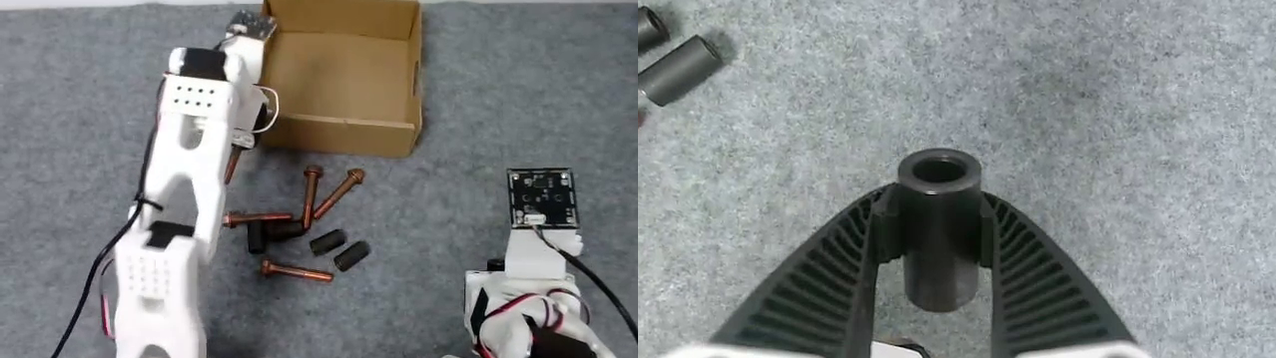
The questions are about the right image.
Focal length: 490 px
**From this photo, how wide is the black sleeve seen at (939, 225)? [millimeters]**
My estimate is 20 mm.

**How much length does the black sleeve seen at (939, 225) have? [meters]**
It's about 0.043 m long.

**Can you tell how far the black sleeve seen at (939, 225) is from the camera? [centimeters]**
11.8 cm from the camera.

